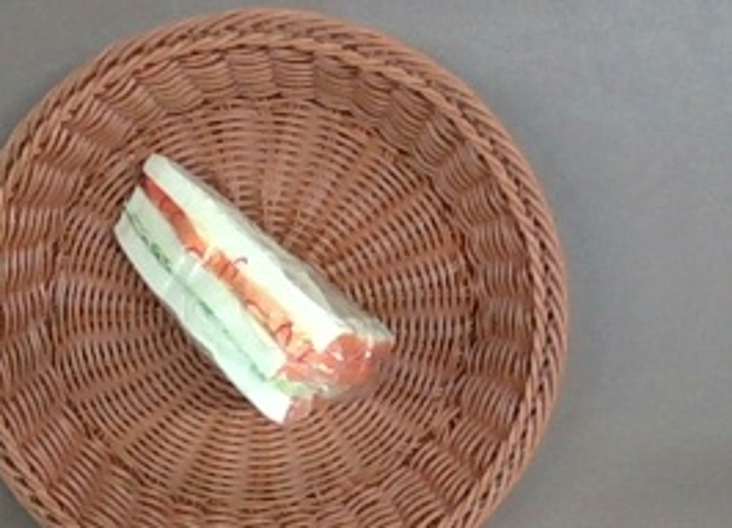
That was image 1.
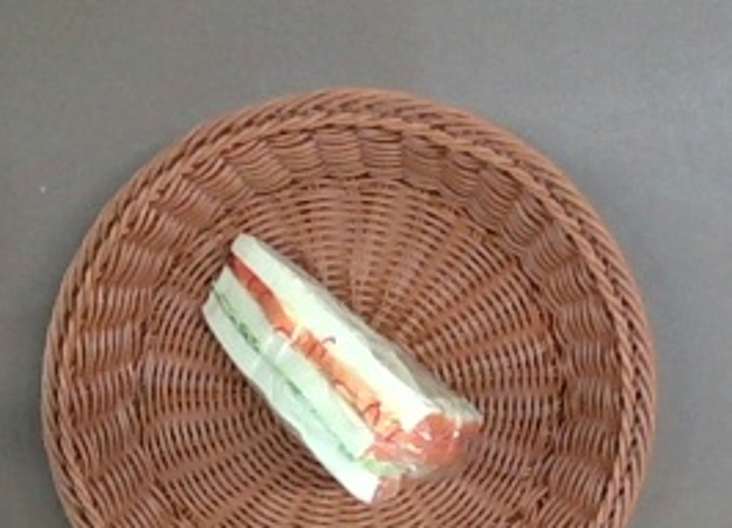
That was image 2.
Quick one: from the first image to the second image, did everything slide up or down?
down
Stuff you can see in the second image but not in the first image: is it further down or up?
up
